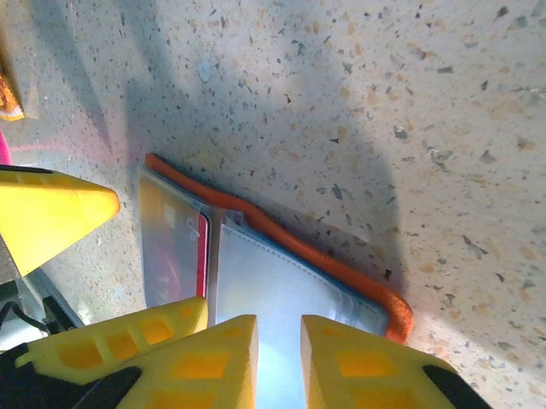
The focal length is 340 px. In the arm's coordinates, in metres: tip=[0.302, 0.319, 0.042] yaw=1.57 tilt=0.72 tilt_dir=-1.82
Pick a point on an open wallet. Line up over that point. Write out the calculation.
Open wallet: at (281, 290)
Going straight down, the gripper lands at: (325, 296)
Gap right in the image ≈ -0.019 m
Gap up in the image ≈ -0.004 m
Image right, in the arm's axes = (cos(yaw), sin(yaw)) = (cos(1.57), sin(1.57)) = (0.001, 1.000)
Image up, in the arm's axes = (-sin(yaw), cos(yaw)) = (-1.000, 0.001)
Move = gap right × image right + gap up × image up = -0.019 × (0.001, 1.000) + (-0.004) × (-1.000, 0.001) = (0.004, -0.019) m
New position = tip + move = (0.302, 0.319) + (0.004, -0.019) = (0.306, 0.300) m
Distance to move = √(0.004² + (-0.019)²) = 0.019 m
Lined up before moving (within 0.02 m)? 0.019 < 0.02, so yes
